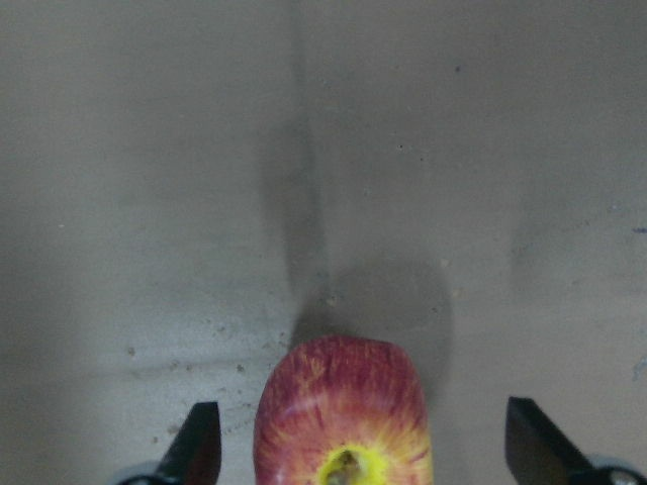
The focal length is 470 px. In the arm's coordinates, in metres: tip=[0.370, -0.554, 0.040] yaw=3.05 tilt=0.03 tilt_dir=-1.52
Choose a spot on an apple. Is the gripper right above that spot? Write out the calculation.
Apple: pixel (342, 413)
Spot straight below the gripper: (360, 411)
Offset right in the image: about -0.007 m
Offset up in the image: about 0.008 m
Image right, in the arm's axes = (cos(yaw), sin(yaw)) = (cos(3.05), sin(3.05)) = (-0.996, 0.091)
Image up, in the arm's axes = (-sin(yaw), cos(yaw)) = (-0.091, -0.996)
Move = offset right * image right + offset up * image up = -0.007 * (-0.996, 0.091) + 0.008 * (-0.091, -0.996) = (0.006, -0.009) m
Target = tip + move = (0.370, -0.554) + (0.006, -0.009) = (0.376, -0.563) m
Length of the move = sqrt(0.006^2 + (-0.009)^2) = 0.011 m
Lined up (within 0.02 m)? 0.011 < 0.02, so yes
